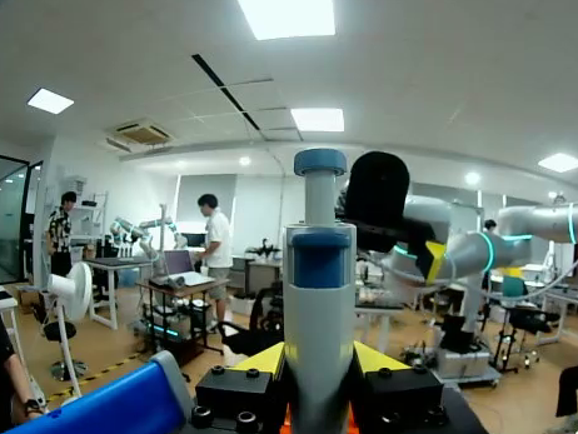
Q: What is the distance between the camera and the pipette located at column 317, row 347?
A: Around 8 centimeters.
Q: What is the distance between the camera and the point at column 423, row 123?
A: Around 275 centimeters.
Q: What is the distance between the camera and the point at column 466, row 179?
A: Around 412 centimeters.
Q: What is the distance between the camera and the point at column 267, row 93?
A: Around 258 centimeters.
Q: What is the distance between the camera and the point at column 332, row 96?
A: Around 256 centimeters.
